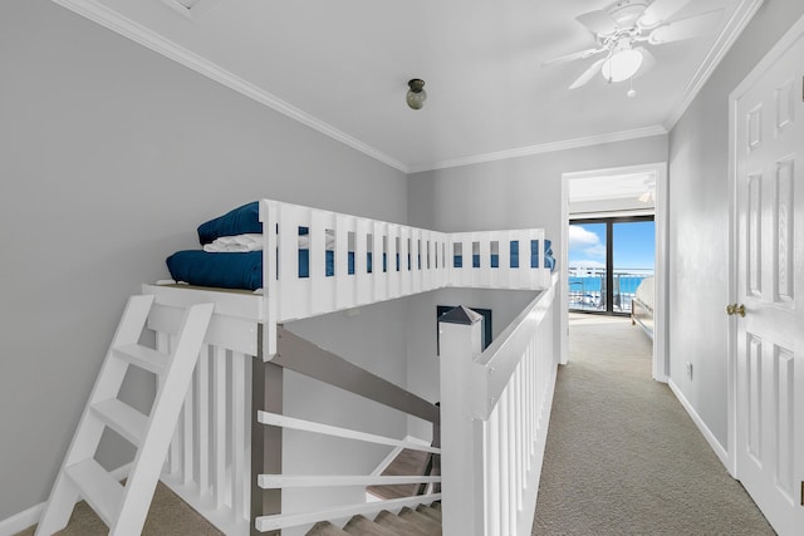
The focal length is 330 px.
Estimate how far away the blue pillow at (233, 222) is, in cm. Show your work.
Endpoints: (197, 229), (259, 217)
True span ≈ 26.4 cm
Span in the image = √((259 − 197)² + (229 − 217)²) = 63 px
Distance = focal length × true span ÷ span in the image = 330 × 26.4 ÷ 63 = 138.3 cm
